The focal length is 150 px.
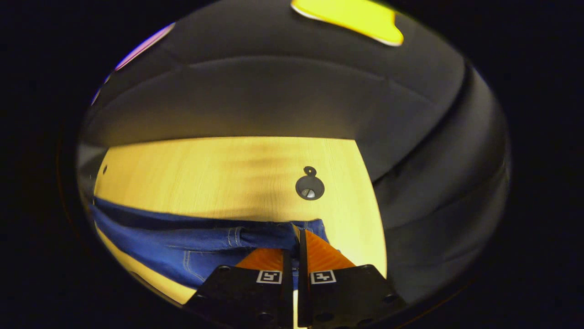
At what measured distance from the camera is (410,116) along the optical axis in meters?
0.218

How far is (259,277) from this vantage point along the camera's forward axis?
0.057 meters

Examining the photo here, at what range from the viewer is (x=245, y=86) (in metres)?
0.168

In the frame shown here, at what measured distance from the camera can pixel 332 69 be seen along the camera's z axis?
15.1cm

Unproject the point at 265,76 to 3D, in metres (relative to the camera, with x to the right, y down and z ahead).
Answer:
(-0.037, -0.140, 0.157)

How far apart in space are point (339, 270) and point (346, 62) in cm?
24.8

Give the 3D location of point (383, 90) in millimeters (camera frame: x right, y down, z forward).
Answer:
(151, -146, 176)

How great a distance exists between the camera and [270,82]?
0.549ft

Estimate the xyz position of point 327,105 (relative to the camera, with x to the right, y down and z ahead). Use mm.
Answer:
(56, -114, 212)

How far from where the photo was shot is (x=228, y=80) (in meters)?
0.153

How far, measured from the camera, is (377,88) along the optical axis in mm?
175

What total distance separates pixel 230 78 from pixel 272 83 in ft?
0.198

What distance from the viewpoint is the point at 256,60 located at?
132 mm

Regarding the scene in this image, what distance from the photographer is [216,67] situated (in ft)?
0.423
